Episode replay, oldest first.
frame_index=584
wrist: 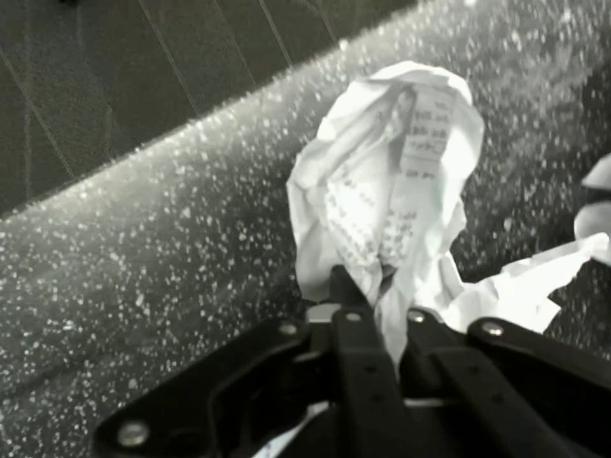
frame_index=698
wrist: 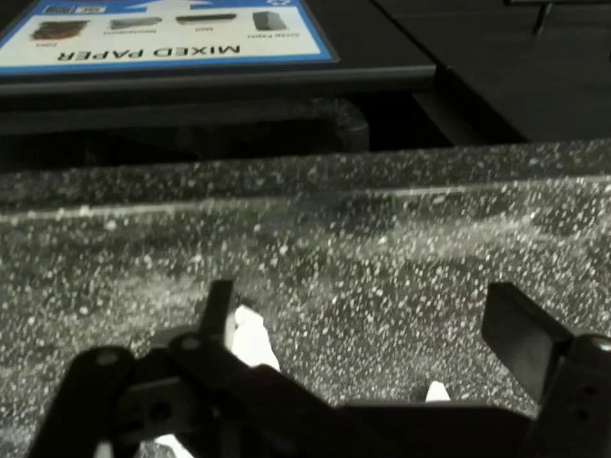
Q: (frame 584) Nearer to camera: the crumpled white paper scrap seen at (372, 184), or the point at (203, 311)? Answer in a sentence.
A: I'd say the crumpled white paper scrap seen at (372, 184).
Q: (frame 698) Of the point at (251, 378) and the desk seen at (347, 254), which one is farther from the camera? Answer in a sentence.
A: The desk seen at (347, 254) is the farther one.
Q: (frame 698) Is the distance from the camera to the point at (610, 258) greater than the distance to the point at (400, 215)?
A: yep
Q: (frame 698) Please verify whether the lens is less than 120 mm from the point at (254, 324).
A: nope
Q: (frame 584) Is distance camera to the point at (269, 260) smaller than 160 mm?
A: nope
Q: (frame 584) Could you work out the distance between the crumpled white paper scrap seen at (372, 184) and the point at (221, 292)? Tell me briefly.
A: About 90 mm.
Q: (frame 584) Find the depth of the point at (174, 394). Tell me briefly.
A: Roughly 89 mm.
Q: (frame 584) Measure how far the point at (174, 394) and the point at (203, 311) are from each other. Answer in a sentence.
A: I get 119 mm.
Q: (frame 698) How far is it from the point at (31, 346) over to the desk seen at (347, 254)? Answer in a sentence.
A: They're about 174 mm apart.
